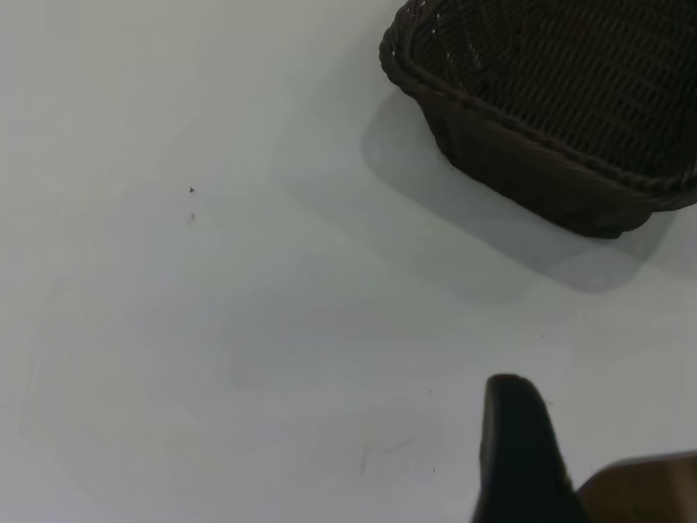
From the camera, how far is pixel column 18, row 504? (in mm)
425 mm.
Guess how far pixel column 457, row 124 is from the lens. (in mm)
413 mm.
Seen from the camera, which is farther off, pixel column 5, row 491 or pixel column 662, row 126?
Pixel column 662, row 126.
Pixel column 126, row 338 — depth? (in mm)
466 mm.
i need the depth for pixel column 690, row 118
(in mm)
497 mm.
distance pixel column 457, row 124 and pixel column 5, row 491
(in mm)
325 mm.
